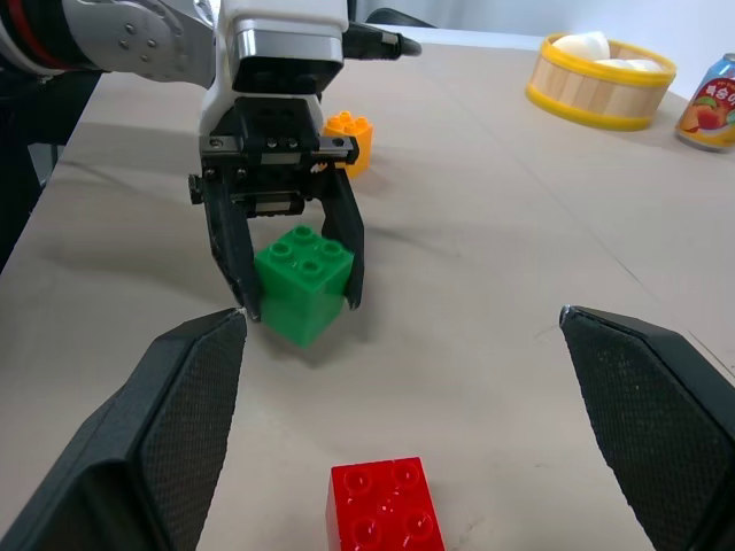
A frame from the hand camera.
Q: Which one is less deep in the scene, the spot at (221, 111) or the red cube at (386, 505)? Tell me briefly.
A: The red cube at (386, 505).
Q: From the camera, how far is the spot at (626, 304)? Answer in a sentence.
A: It's 29.1 centimetres away.
Q: Are the camera and the spot at (479, 487) more than 40 centimetres apart? True or false?
A: False.
Q: Pick the farther one: the spot at (608, 340) or the spot at (171, 519). Answer in a sentence.
A: The more distant is the spot at (608, 340).
Q: What distance separates the spot at (84, 464) from the camera? Answer in a sentence.
A: I'd say 5.6 centimetres.
